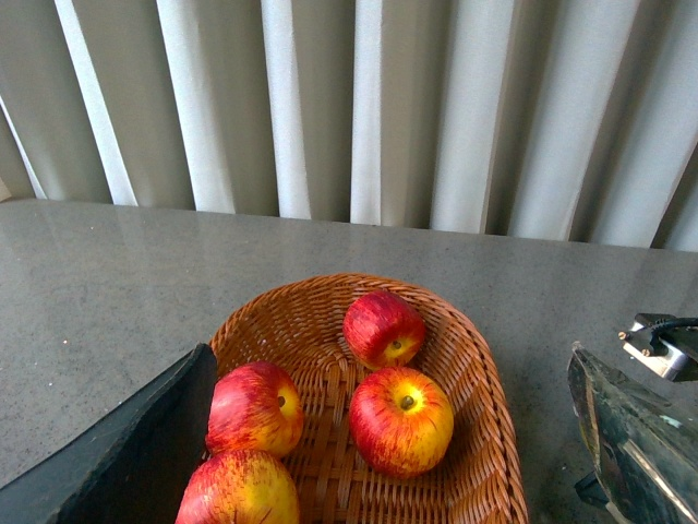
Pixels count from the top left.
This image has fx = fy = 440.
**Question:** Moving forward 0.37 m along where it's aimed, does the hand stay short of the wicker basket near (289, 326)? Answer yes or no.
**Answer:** no

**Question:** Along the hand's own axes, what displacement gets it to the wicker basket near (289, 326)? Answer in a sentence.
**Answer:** In the end effector's own frame, reaching the wicker basket near (289, 326) takes a move of 0.066 m left, 0.195 m down and 0.265 m forward.

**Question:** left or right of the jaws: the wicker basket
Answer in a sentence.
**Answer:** With respect to the fingers, the wicker basket is located on the left.

